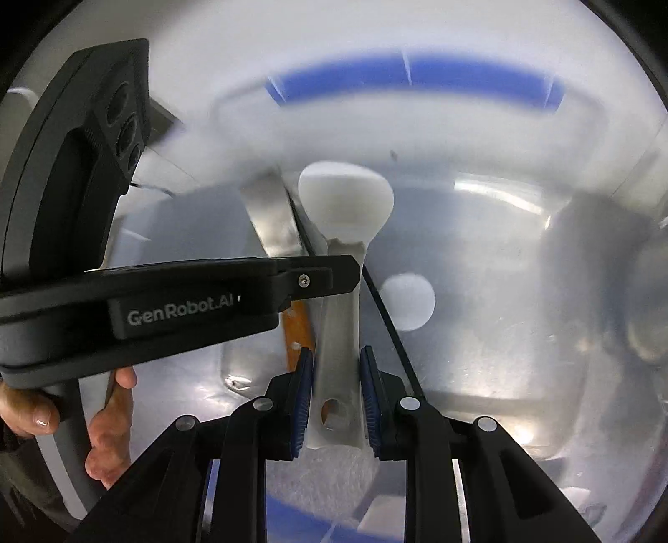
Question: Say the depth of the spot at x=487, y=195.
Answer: Approx. 22.1 centimeters

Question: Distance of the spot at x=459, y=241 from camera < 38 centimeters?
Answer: Yes

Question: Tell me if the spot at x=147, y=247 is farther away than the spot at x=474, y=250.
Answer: Yes

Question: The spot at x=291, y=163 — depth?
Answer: Approx. 31.3 centimeters

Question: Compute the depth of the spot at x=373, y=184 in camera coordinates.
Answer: Approx. 18.4 centimeters

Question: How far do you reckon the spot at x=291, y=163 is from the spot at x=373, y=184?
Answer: Approx. 17.6 centimeters

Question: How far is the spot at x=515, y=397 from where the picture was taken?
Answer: Approx. 17.7 centimeters

